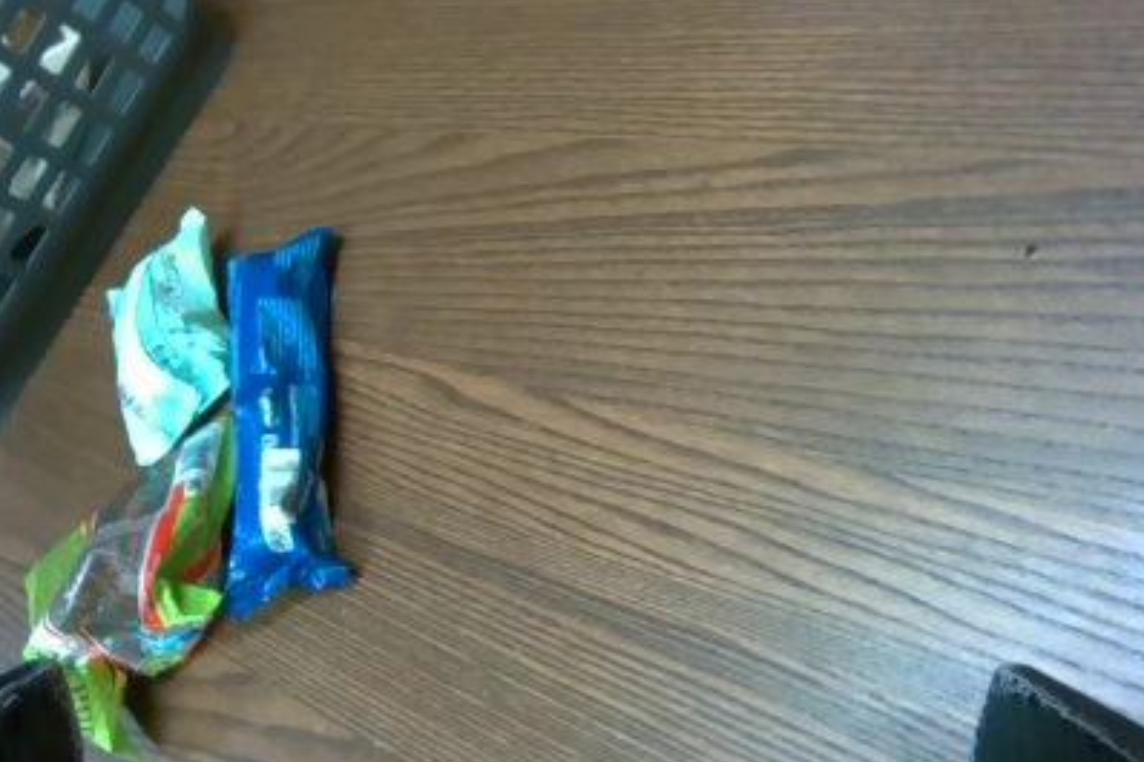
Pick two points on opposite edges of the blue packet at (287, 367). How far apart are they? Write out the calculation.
Actual size: about 17.2 cm
Endpoints: (287, 245), (287, 588)
Apparent size = 588 - 245 = 343 px
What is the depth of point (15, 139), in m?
0.564
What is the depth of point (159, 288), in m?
0.497
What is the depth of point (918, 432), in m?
0.317
